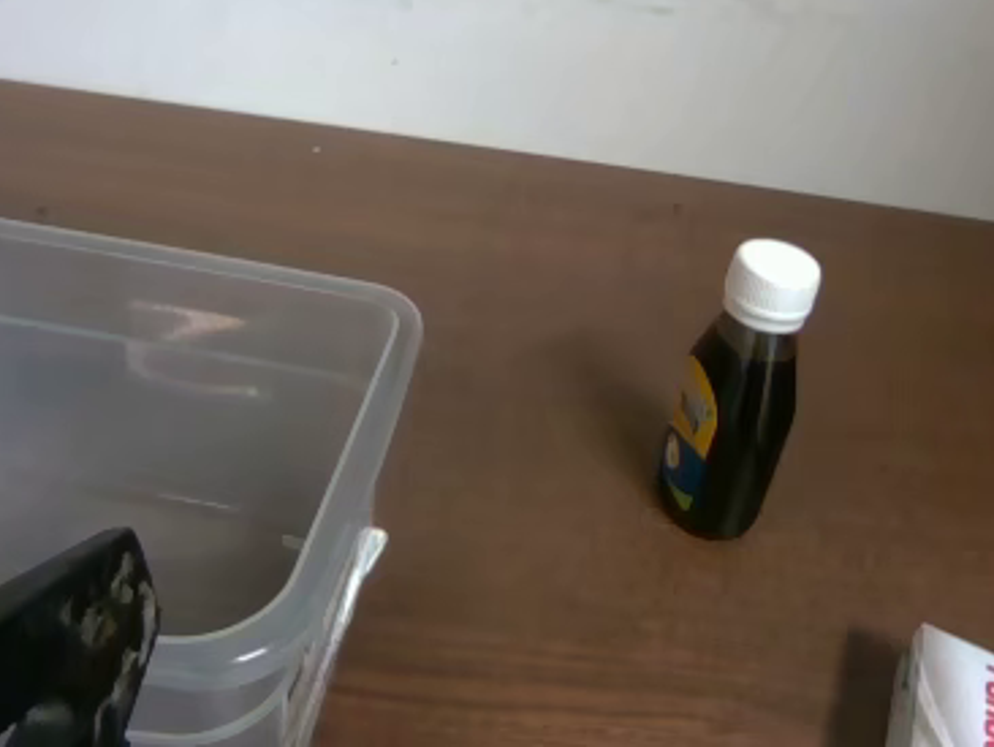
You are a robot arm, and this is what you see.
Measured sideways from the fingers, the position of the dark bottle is 55 millimetres right.
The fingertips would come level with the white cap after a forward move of 194 millimetres.
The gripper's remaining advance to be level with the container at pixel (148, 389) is 181 millimetres.
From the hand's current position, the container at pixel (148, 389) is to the left.
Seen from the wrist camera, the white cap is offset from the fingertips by 65 millimetres right.
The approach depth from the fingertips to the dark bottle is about 189 millimetres.
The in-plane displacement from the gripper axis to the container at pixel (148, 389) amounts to 148 millimetres left and 95 millimetres down.
